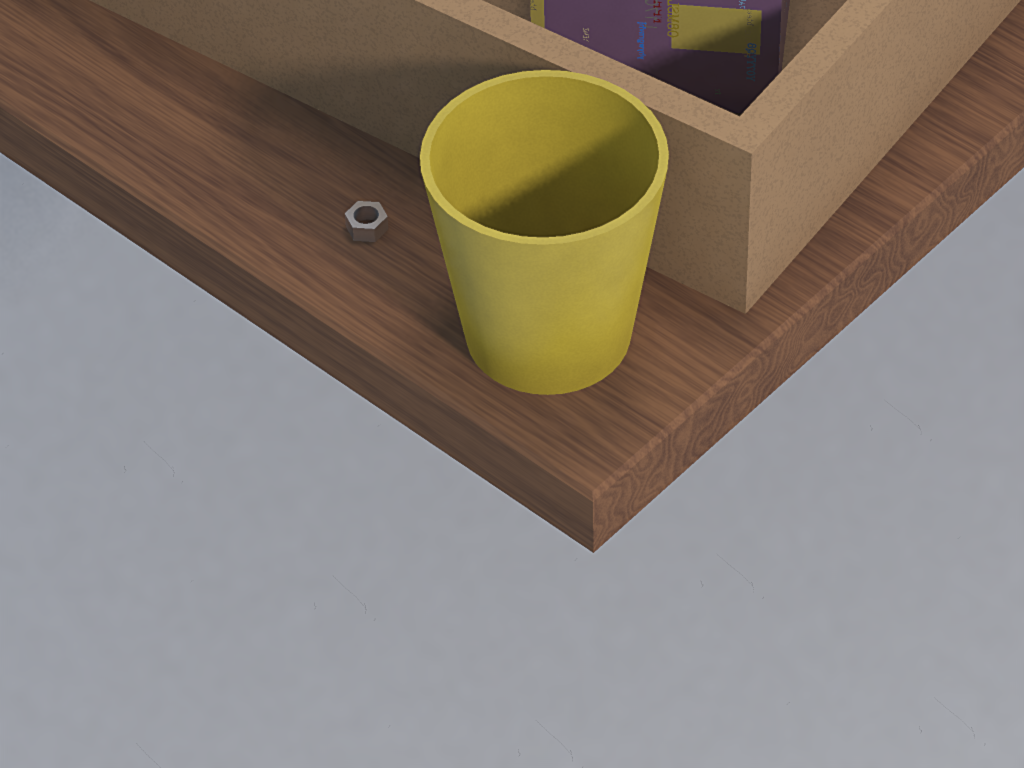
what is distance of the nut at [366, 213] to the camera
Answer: Roughly 118.8 centimeters.
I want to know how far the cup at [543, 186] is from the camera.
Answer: Roughly 114.3 centimeters.
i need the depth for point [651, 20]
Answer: Roughly 118.8 centimeters.
